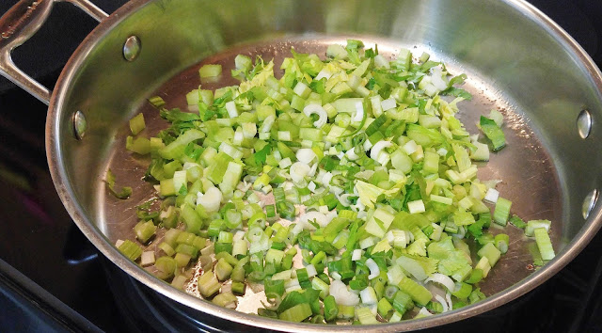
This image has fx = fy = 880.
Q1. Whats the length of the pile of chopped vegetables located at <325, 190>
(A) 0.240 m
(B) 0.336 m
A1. A

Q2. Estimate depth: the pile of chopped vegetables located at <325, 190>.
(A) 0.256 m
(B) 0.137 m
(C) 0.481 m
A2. C

